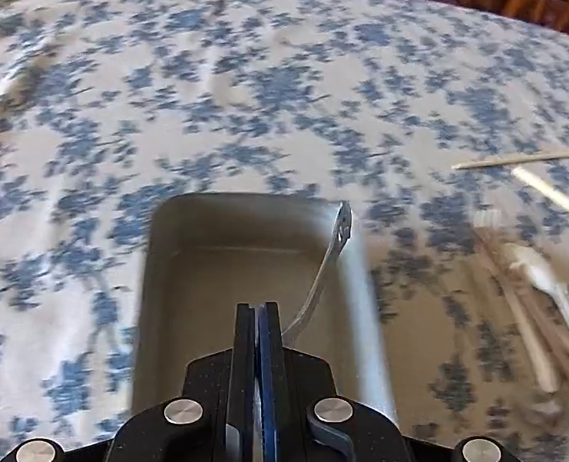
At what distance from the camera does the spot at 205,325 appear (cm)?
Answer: 28.3
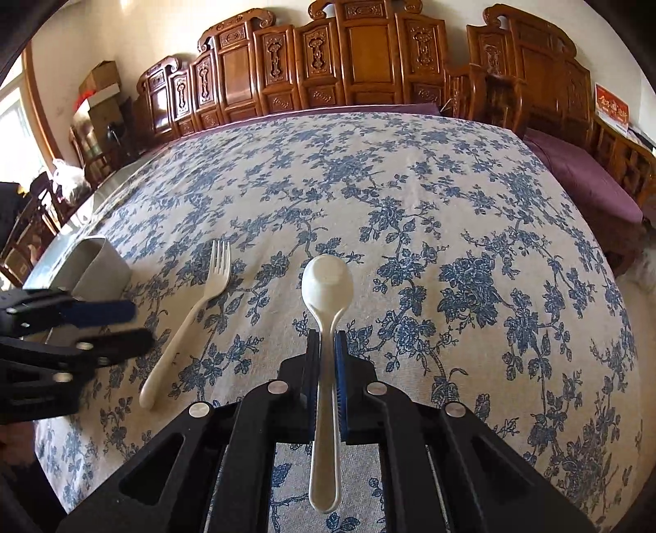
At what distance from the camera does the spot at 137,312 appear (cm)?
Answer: 19.4
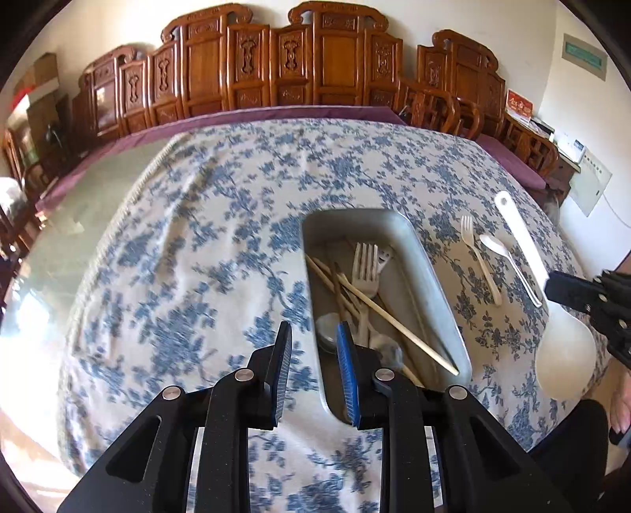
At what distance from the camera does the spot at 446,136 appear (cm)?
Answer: 62.4
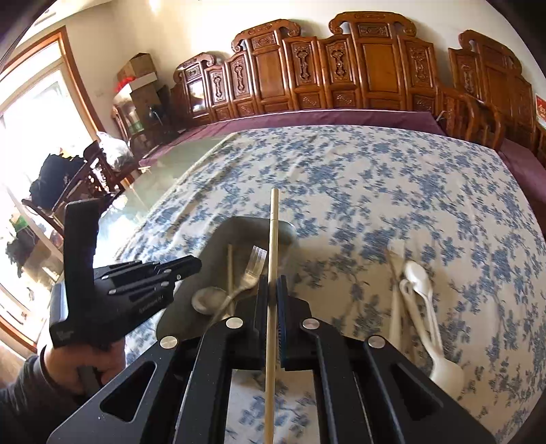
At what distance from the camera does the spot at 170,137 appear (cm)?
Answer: 159.9
